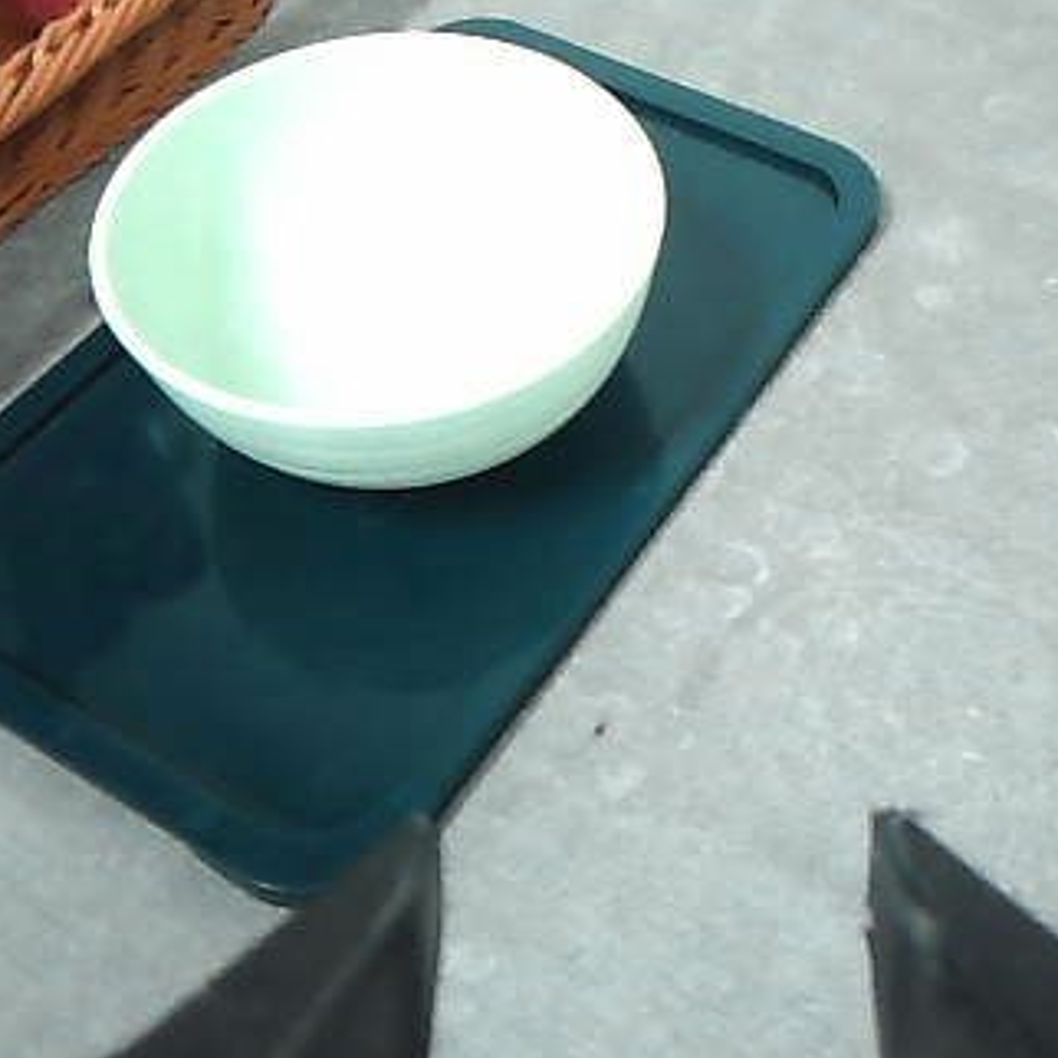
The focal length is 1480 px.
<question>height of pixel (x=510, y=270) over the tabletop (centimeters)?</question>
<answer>1.7 cm</answer>
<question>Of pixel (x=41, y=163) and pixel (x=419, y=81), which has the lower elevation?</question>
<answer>Pixel (x=41, y=163)</answer>
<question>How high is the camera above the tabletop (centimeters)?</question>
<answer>30.4 cm</answer>
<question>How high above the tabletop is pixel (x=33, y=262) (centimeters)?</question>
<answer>0.0 cm</answer>
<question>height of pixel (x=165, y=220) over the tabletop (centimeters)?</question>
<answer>4.9 cm</answer>
